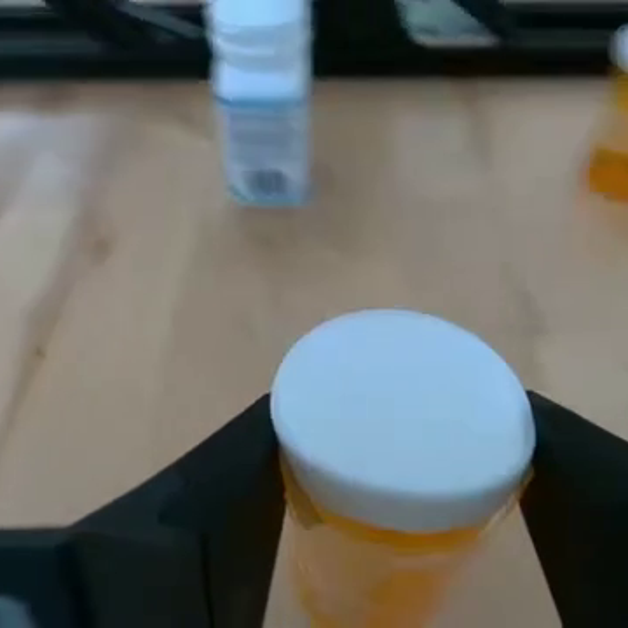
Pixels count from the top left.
1. Estimate how far from the lens the white cap located at <402, 412> is. [mm] No need to be exact.
91
2. Estimate how far from the lens the white bottle located at <252, 95> is. [mm] No need to be exact.
225
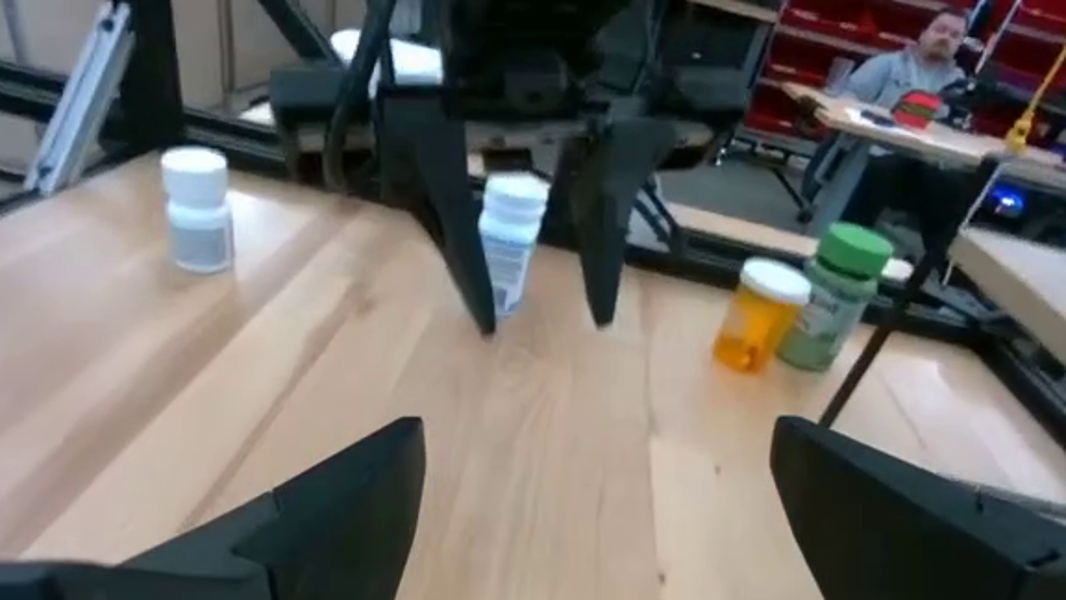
3. Estimate how far from the lens the white cap located at <193, 165> is. [mm] No need to be exact.
335
4. Estimate how far from the lens the white bottle located at <197, 210> is. [mm] No need to be exact.
346
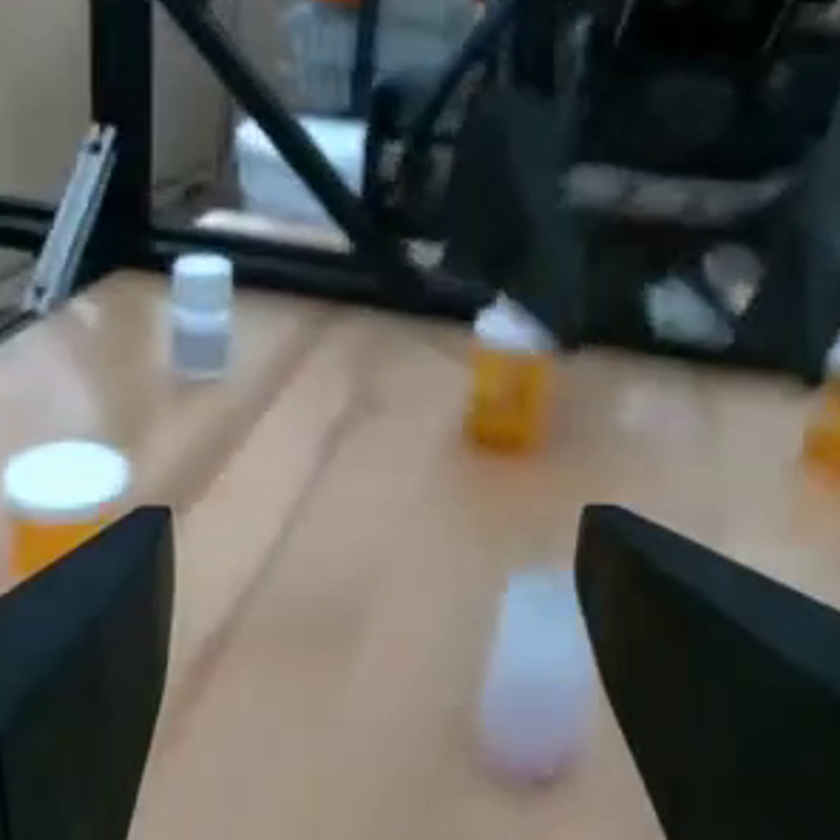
5. Estimate how far from the lens the white bottle located at <537, 708> is. [mm] No need to be exact.
285
6. Estimate how far from the lens the orange medicine bottle located at <512, 350> is. [mm] No need to be exact.
467
